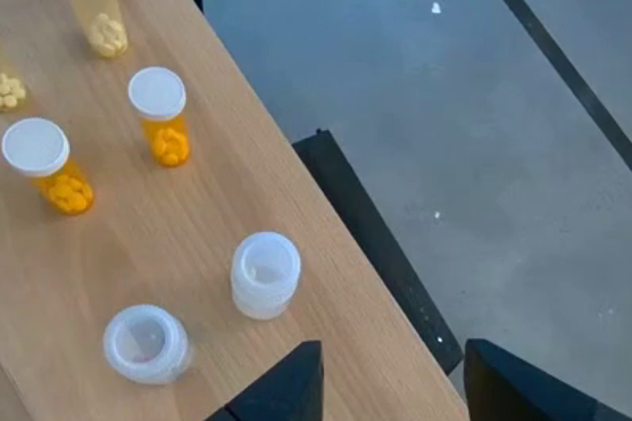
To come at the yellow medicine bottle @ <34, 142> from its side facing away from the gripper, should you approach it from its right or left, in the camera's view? Left
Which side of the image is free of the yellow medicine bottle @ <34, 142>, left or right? Right
